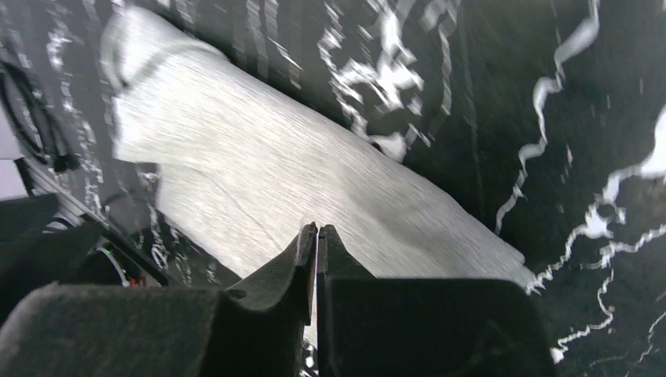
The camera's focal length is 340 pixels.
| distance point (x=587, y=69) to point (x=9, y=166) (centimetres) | 75.1 |
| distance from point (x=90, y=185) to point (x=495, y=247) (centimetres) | 46.4 |
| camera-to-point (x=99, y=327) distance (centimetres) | 3.1 |
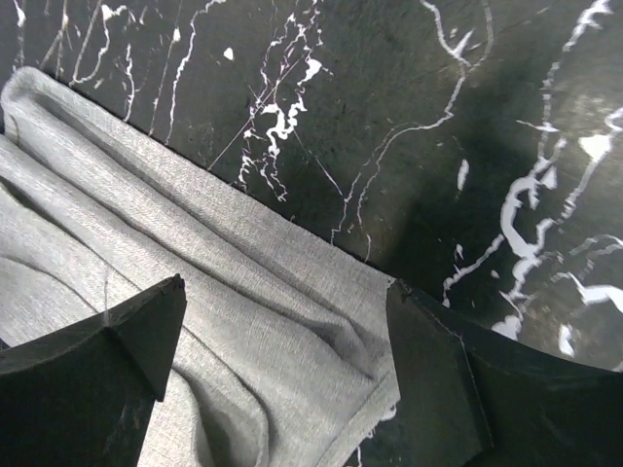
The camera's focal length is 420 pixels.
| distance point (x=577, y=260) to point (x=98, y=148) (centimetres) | 20.9 |
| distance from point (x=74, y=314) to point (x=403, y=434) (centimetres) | 19.1 |
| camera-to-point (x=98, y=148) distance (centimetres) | 20.4 |
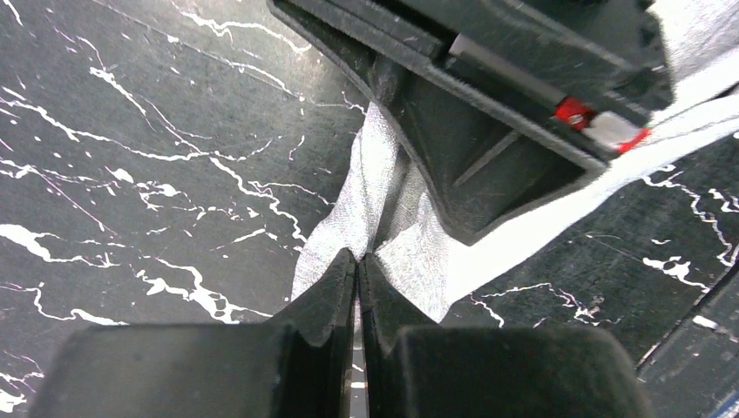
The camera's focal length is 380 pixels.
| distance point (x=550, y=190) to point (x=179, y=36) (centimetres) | 15.7 |
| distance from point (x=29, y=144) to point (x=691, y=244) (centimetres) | 33.2 |
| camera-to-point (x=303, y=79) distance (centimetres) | 16.5 |
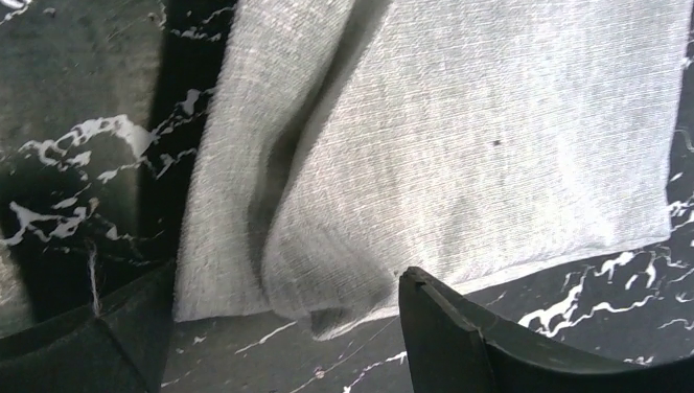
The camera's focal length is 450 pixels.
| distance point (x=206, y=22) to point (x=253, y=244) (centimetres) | 7.2 |
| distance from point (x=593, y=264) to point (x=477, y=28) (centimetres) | 16.6 |
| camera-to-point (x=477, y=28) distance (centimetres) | 17.1 |
